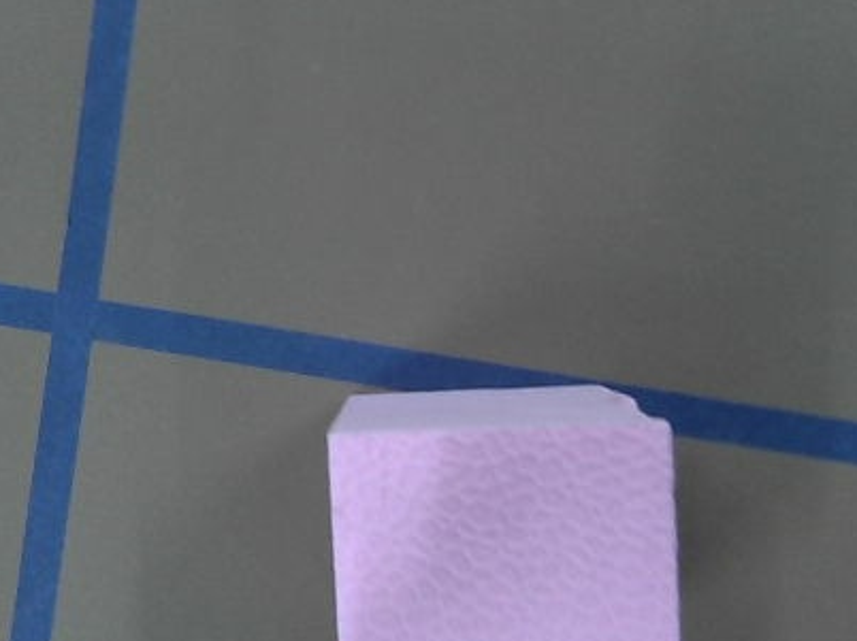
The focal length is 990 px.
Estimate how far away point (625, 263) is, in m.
0.230
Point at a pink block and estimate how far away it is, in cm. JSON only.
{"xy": [502, 514], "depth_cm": 17.2}
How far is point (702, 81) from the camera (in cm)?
22.7
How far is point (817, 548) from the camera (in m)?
0.232
